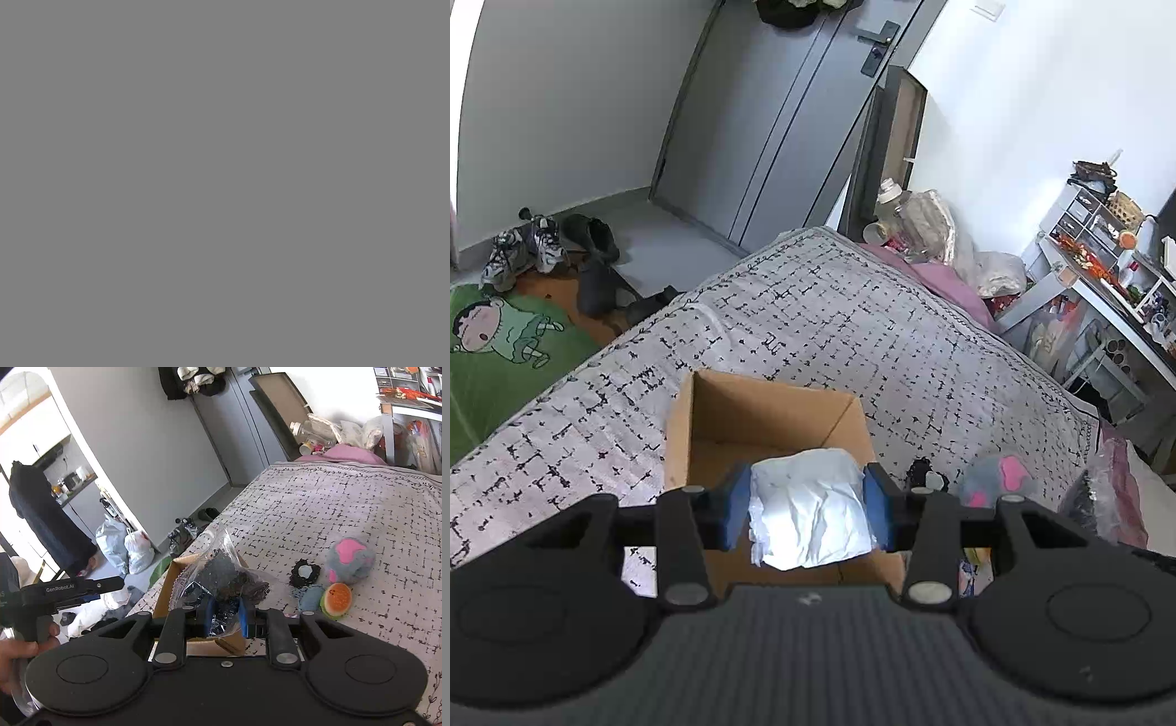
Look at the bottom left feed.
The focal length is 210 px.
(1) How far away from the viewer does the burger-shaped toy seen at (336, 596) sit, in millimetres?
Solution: approximately 292 millimetres
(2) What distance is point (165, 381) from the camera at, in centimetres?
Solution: approximately 106.2 centimetres
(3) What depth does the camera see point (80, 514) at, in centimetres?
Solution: approximately 201.0 centimetres
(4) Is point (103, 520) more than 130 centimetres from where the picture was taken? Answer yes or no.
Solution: yes
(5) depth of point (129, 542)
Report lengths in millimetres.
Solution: approximately 1424 millimetres
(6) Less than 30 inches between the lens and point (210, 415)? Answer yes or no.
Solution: no
